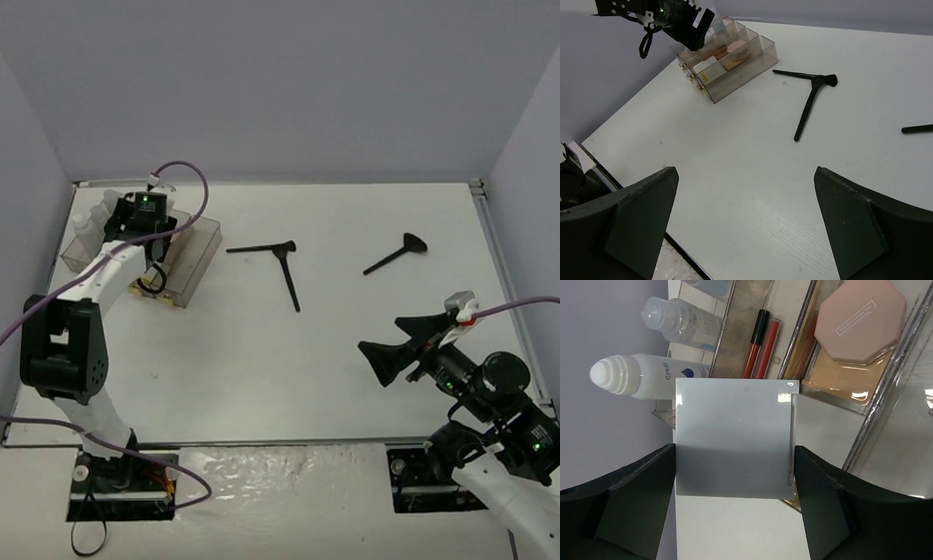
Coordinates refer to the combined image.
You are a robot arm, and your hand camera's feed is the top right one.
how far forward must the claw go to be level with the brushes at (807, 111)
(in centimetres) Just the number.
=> 29.1
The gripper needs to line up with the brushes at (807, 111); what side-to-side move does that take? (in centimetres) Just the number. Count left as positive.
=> -13.6
